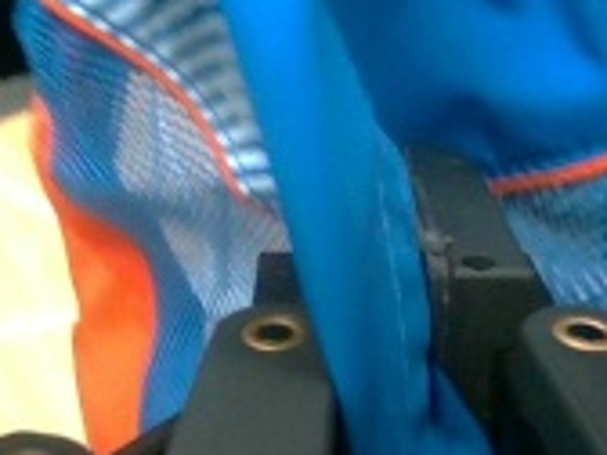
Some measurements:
depth reading for point <56, 366>: 51.6 cm
Euclidean distance point <587, 106> to point <56, 366>: 46.5 cm
point <576, 391> distance from point <438, 48>: 6.0 cm
proximity winner point <438, 48> vs point <597, 366>: point <597, 366>
